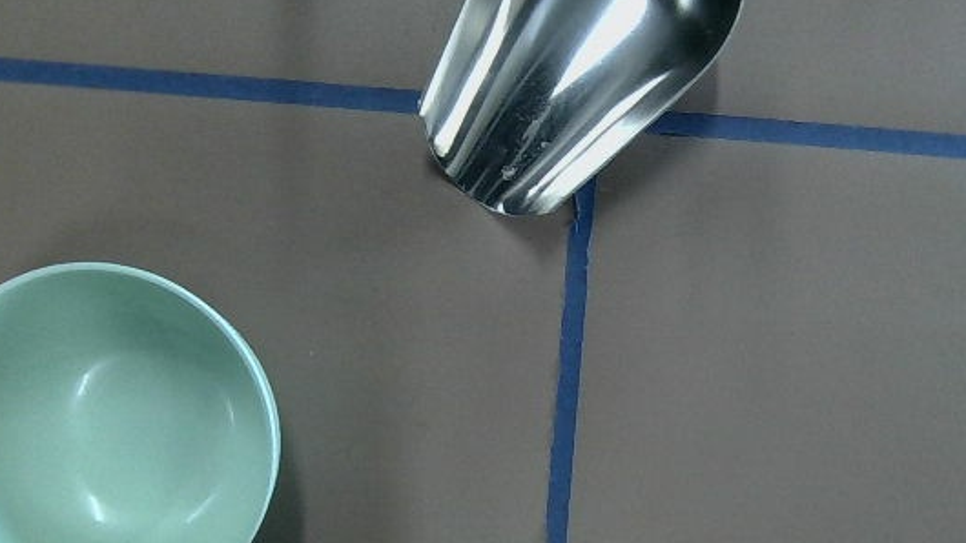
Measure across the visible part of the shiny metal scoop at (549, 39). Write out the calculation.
Real size ~ 9.5 cm
Edges: (463, 0), (679, 99)
Size in pixels = sqrt((679 - 463)**2 + (99 - 0)**2) = 238 px
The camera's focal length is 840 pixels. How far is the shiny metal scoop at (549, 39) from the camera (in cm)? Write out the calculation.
Depth = focal length * real size / size in pixels = 840 * 9.5 / 238 = 33.5 cm
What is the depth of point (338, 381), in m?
0.374
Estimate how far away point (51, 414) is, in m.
0.367
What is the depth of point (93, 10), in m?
0.361
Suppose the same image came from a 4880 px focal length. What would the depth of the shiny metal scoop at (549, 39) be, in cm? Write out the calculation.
Depth = focal length * real size / size in pixels = 4880 * 9.5 / 238 = 194.8 cm
